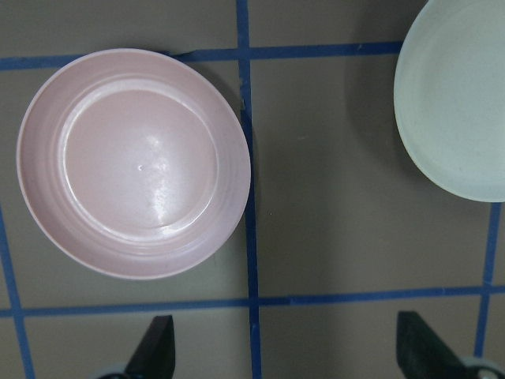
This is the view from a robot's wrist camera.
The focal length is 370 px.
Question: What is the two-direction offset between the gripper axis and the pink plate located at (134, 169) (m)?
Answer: You'd move 0.127 m to the left and 0.057 m up.

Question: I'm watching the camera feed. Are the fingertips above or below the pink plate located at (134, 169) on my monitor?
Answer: The fingertips appear below the pink plate located at (134, 169) in the frame.

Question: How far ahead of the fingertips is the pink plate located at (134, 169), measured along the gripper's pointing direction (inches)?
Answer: Close to 7.5 in.

